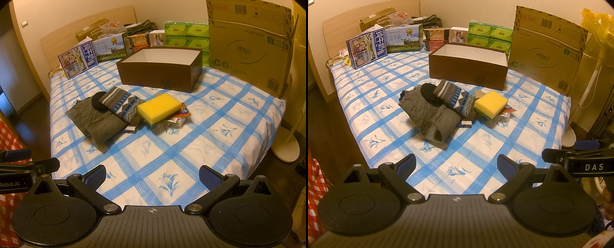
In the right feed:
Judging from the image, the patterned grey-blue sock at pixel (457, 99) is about 13 centimetres long.
